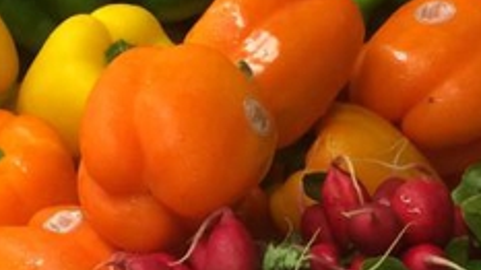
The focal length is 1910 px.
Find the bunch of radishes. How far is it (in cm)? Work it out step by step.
Location: (382, 225)
Edges: (300, 221), (465, 231)
Size in the image = √((465 − 300)² + (231 − 221)²) = 165 px
Physical size ≈ 7.3 cm
Depth = focal length × physical size / size in the image = 1910 × 7.3 / 165 = 84.5 cm
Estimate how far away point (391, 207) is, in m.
0.842
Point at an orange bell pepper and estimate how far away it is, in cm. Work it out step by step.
Location: (170, 145)
Edges: (102, 235), (232, 62)
Size in the image = √((232 − 102)² + (235 − 62)²) = 216 px
Physical size ≈ 10.0 cm
Depth = focal length × physical size / size in the image = 1910 × 10.0 / 216 = 88.4 cm
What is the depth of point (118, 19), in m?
1.025
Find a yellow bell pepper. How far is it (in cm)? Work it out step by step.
Location: (354, 153)
Edges: (271, 196), (401, 132)
Size in the image = √((401 − 271)² + (196 − 132)²) = 145 px
Physical size ≈ 7.1 cm
Depth = focal length × physical size / size in the image = 1910 × 7.1 / 145 = 93.5 cm
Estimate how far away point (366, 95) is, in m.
0.976
